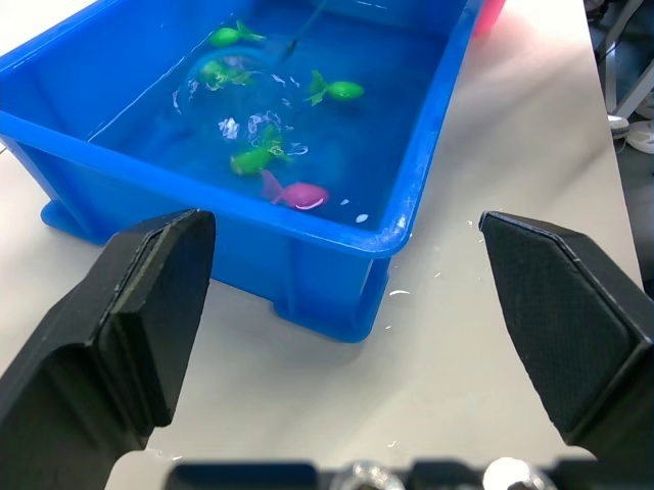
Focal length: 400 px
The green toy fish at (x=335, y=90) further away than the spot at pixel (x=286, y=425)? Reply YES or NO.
YES
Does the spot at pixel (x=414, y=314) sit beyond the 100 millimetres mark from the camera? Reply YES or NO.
YES
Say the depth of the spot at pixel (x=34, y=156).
Approximately 16.1 centimetres
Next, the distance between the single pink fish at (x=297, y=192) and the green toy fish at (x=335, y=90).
Approximately 8.8 centimetres
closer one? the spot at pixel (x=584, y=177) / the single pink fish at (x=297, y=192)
The single pink fish at (x=297, y=192)
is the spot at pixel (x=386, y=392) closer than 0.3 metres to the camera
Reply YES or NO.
YES
